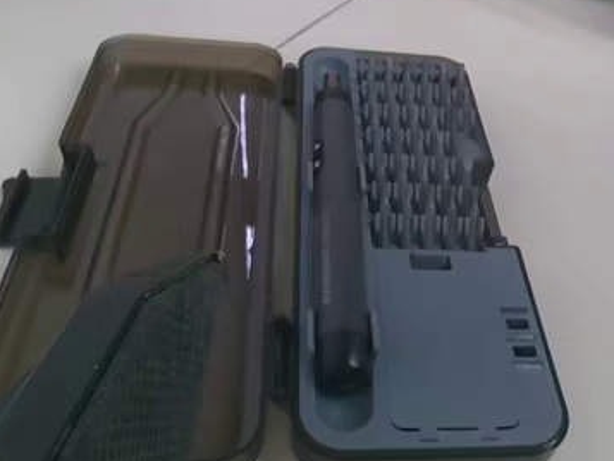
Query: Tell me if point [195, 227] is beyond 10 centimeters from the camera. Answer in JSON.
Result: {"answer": true}
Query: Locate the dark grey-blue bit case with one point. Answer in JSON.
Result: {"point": [423, 336]}
